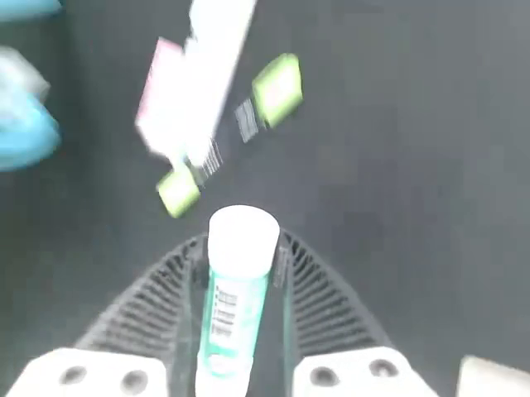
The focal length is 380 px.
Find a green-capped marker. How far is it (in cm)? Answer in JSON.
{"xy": [277, 87], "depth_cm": 30.3}
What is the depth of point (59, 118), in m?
0.259
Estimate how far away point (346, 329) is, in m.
0.088
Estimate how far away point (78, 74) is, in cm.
26.7
